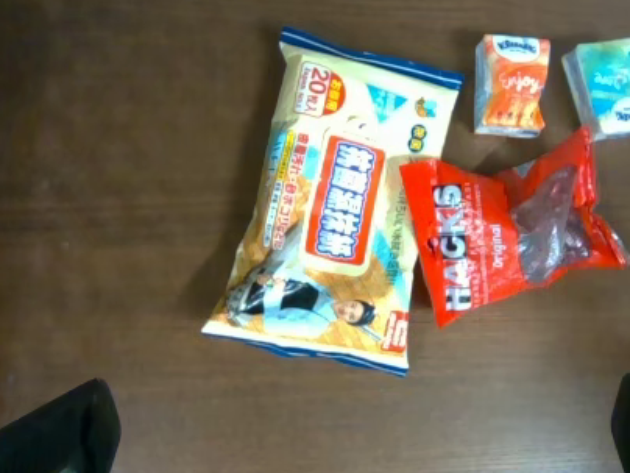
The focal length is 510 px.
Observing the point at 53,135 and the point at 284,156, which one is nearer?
the point at 284,156

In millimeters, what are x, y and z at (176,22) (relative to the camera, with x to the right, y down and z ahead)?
(-103, -161, 391)

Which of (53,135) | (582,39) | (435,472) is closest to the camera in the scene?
(435,472)

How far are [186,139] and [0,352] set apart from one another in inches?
7.28

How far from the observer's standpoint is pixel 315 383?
14.06 inches

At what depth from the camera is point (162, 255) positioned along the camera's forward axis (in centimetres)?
36.6

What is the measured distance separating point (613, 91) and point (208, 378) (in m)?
0.367

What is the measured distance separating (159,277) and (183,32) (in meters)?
0.184

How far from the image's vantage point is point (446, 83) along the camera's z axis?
370 mm

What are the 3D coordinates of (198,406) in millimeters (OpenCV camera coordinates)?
(-77, 114, 352)

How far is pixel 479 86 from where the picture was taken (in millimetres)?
374

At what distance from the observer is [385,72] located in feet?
1.188

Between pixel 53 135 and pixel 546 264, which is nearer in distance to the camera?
pixel 546 264

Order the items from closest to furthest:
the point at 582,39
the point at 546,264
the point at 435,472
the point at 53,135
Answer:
the point at 546,264, the point at 435,472, the point at 53,135, the point at 582,39

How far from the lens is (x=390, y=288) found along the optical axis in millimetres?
333

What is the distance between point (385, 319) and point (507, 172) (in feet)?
0.488

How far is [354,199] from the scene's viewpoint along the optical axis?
343 mm

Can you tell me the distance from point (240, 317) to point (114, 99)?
188 mm

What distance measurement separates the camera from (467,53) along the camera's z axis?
39.7 cm

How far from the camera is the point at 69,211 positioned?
36.8cm

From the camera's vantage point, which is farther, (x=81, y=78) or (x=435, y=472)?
(x=81, y=78)

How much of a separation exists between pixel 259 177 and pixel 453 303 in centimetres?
16.5

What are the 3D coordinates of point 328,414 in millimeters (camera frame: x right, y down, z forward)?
(10, 123, 354)
